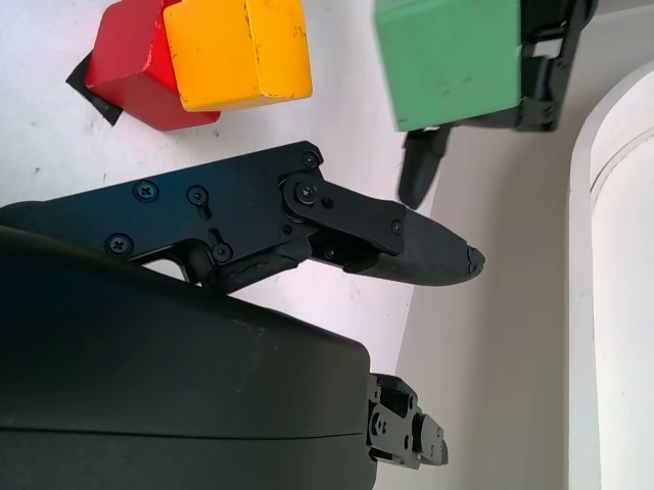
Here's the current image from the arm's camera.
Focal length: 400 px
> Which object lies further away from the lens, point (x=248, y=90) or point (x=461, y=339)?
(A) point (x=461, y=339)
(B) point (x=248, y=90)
(A) point (x=461, y=339)
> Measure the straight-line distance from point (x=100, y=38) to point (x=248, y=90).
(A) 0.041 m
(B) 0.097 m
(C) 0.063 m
(B) 0.097 m
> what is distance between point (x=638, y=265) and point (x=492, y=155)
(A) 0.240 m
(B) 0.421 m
(B) 0.421 m
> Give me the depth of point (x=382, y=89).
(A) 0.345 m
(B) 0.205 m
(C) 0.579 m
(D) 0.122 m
(C) 0.579 m
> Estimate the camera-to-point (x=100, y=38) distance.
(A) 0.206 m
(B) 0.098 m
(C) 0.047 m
(A) 0.206 m
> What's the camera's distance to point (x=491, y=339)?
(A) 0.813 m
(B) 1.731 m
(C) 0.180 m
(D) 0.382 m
(A) 0.813 m
